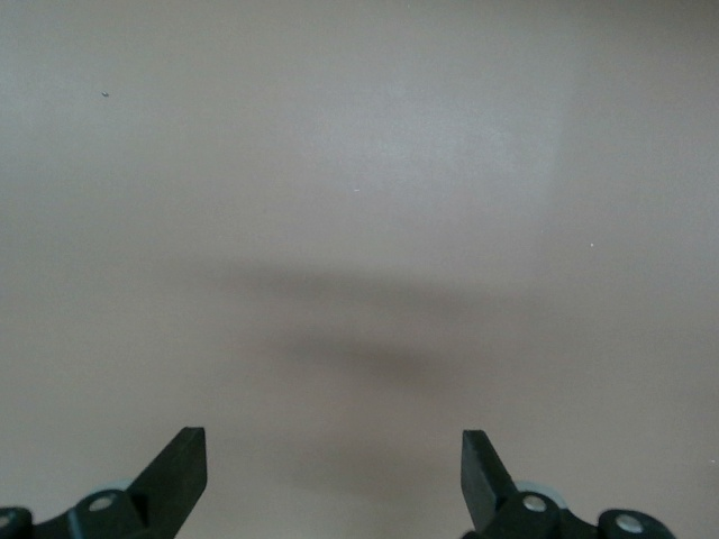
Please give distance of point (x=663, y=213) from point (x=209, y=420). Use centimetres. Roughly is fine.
distance from point (x=663, y=213) to point (x=209, y=420) is roughly 59 centimetres
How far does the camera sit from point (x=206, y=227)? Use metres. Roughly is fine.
In this image, the depth of point (x=206, y=227) is roughly 0.51 metres.
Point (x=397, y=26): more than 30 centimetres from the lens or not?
yep
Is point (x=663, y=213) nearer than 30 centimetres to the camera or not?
nope
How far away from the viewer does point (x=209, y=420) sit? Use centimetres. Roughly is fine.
The z-distance from the camera to point (x=209, y=420) is 55 centimetres.
